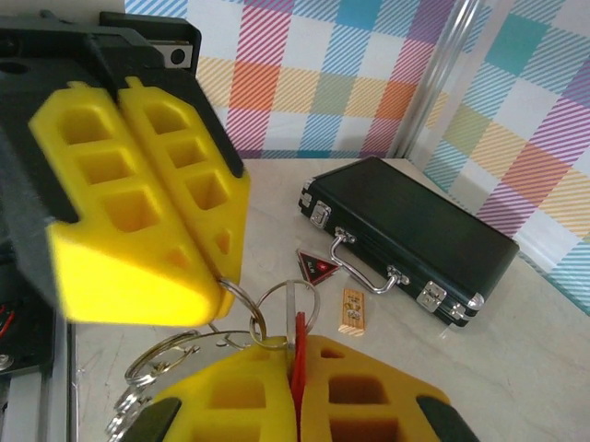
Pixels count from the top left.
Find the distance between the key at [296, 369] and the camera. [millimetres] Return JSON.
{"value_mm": 71}
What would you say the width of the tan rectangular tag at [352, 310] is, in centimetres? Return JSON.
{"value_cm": 2.9}
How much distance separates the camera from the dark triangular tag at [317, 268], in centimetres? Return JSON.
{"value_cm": 49.6}
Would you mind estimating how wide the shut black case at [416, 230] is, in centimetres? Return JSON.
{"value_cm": 29.1}
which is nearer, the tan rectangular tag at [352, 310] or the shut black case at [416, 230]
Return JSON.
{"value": "tan rectangular tag"}
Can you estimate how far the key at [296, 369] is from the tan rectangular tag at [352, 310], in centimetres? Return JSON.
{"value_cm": 38.5}
